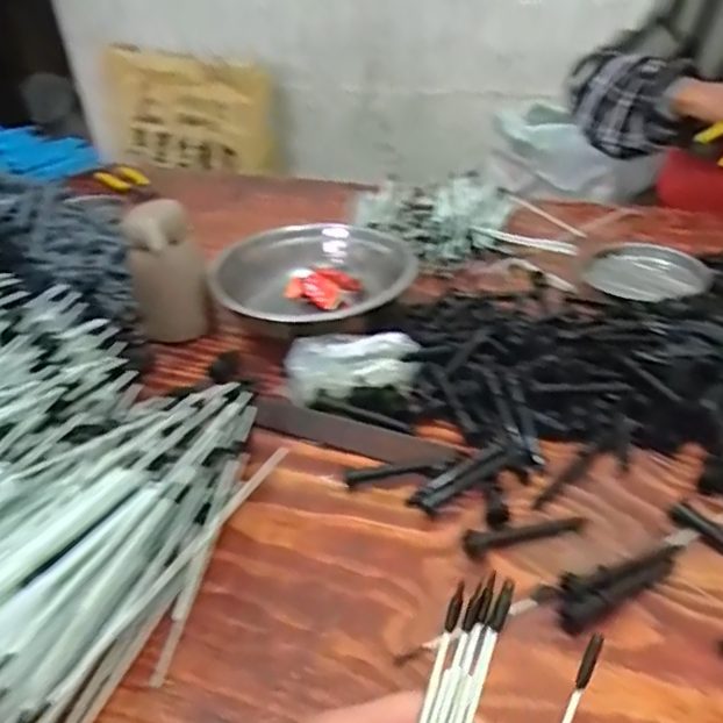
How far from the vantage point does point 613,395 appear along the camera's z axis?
623 mm

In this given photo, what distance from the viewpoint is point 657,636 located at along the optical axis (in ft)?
1.447

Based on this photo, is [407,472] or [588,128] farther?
[588,128]

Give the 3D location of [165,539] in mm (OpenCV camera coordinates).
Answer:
(-139, 126, 491)

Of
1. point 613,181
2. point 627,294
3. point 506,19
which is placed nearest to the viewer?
point 627,294

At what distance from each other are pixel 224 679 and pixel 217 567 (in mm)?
87

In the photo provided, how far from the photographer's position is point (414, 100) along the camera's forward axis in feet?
6.655

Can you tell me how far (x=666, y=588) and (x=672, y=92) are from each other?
832 millimetres

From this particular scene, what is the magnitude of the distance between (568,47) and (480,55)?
0.769 ft

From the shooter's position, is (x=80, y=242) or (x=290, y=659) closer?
(x=290, y=659)

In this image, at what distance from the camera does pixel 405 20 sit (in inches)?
75.54

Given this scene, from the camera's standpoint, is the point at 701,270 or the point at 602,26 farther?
the point at 602,26

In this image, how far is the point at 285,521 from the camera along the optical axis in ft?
1.774

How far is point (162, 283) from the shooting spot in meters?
0.743

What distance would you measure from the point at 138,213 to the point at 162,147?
6.074 feet

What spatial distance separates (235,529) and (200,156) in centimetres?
203.1

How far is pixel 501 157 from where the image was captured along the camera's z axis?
184.7 centimetres

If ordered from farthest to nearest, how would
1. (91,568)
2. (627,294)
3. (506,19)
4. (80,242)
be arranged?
(506,19) > (80,242) > (627,294) > (91,568)

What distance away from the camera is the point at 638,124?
1082 mm

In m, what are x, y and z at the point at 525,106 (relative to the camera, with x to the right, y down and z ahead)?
(0.406, -0.630, 1.710)

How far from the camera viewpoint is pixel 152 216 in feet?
2.328

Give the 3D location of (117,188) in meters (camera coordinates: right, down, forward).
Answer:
(-0.436, -0.309, 1.238)

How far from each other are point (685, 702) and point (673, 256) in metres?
0.556
